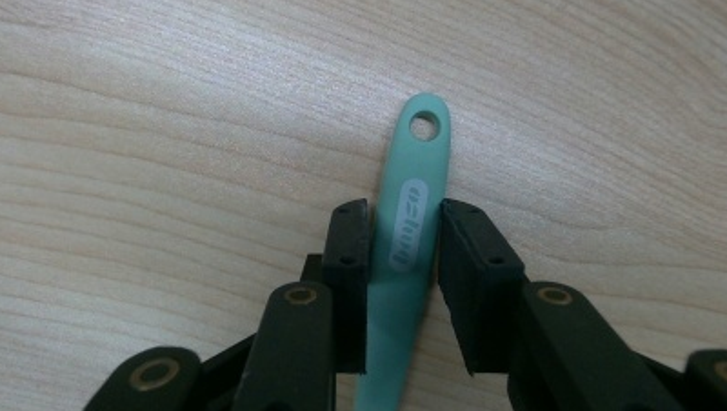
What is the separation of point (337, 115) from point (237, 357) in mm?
67

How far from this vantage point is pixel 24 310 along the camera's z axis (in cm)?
11.4

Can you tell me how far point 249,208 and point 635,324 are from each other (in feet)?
0.382

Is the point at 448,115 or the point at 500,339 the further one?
the point at 448,115

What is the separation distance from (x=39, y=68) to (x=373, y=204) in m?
0.097

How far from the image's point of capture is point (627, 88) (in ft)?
0.351

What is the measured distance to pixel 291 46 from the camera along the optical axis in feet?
0.350

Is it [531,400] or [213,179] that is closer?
[531,400]

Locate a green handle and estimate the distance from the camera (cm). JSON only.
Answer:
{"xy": [409, 208], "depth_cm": 8.8}

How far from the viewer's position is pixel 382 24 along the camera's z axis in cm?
10.6

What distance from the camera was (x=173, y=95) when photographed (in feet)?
0.355

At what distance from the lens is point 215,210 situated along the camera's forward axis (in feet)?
0.364

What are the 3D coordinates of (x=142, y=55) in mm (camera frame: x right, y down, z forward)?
(-59, -40, 107)

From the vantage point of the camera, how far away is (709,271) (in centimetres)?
11.2

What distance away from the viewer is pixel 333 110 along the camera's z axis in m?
0.108

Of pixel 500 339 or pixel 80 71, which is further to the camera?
pixel 80 71

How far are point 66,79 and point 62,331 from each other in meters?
0.071

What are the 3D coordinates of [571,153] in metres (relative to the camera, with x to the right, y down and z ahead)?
(0.058, -0.014, 0.109)
